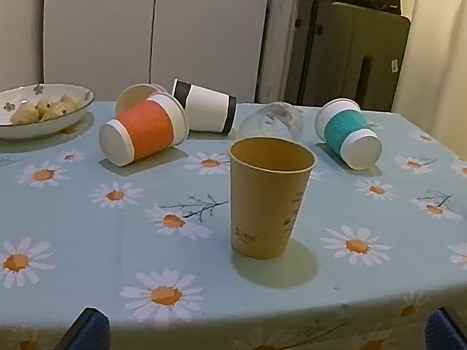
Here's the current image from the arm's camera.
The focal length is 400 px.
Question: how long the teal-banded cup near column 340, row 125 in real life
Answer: Tip to tip, the teal-banded cup near column 340, row 125 measures about 0.111 metres.

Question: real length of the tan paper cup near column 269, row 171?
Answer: Physically, the tan paper cup near column 269, row 171 is about 0.105 metres in length.

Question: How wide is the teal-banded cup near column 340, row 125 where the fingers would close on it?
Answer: Side to side, the width of the teal-banded cup near column 340, row 125 is about 0.062 metres.

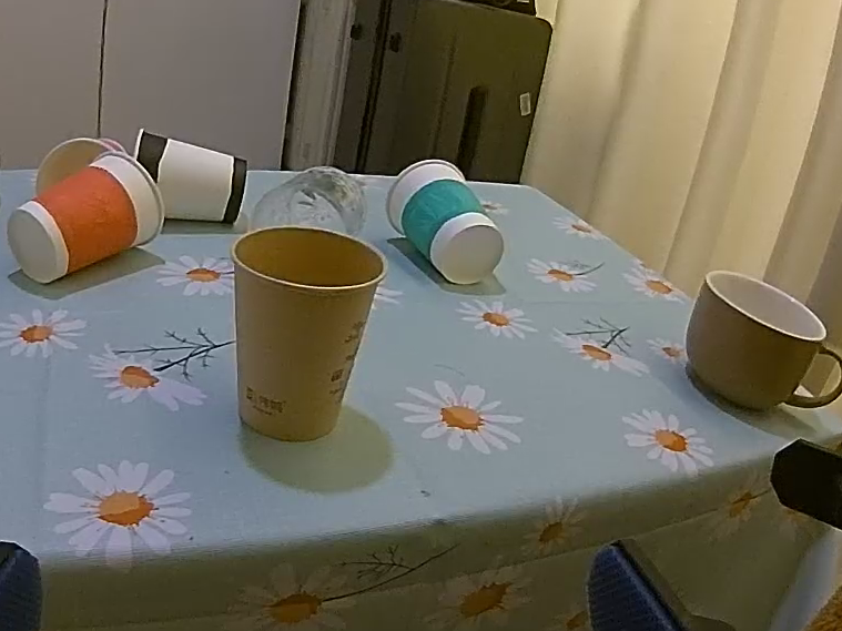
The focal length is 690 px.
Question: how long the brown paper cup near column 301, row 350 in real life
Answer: Tip to tip, the brown paper cup near column 301, row 350 measures about 0.104 metres.

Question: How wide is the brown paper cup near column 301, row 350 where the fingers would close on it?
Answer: Side to side, the width of the brown paper cup near column 301, row 350 is about 0.057 metres.

